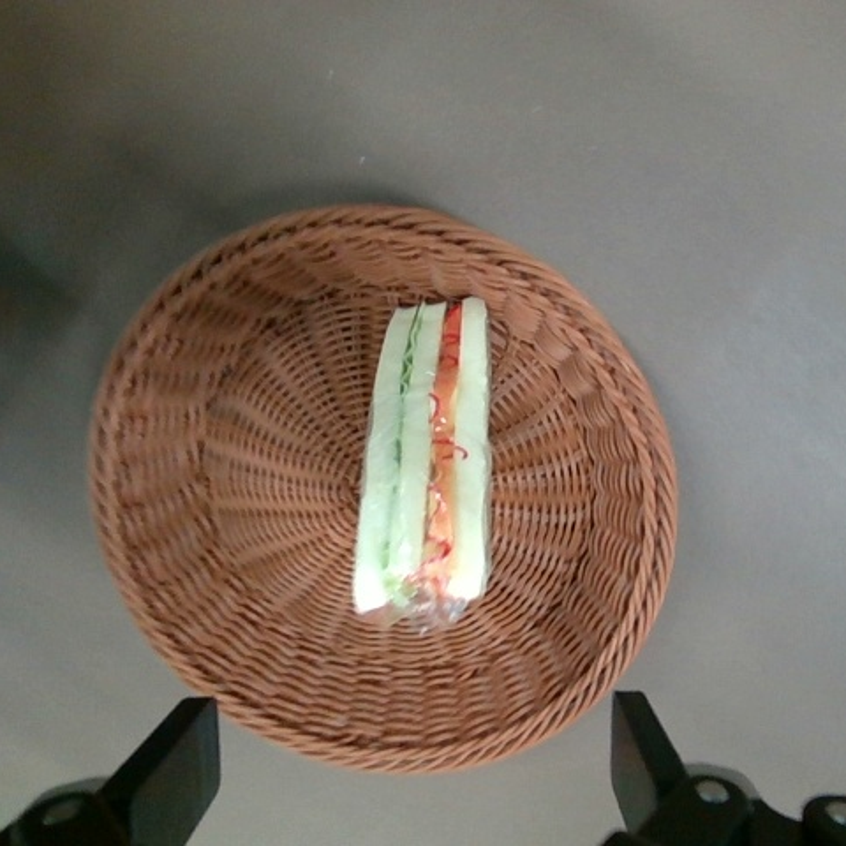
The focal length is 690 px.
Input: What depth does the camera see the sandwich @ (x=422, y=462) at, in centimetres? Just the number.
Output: 27
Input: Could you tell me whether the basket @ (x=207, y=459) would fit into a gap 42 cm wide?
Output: yes
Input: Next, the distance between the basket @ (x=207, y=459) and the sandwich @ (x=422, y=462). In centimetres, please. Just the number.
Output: 17
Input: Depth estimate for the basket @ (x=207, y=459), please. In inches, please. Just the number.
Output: 15
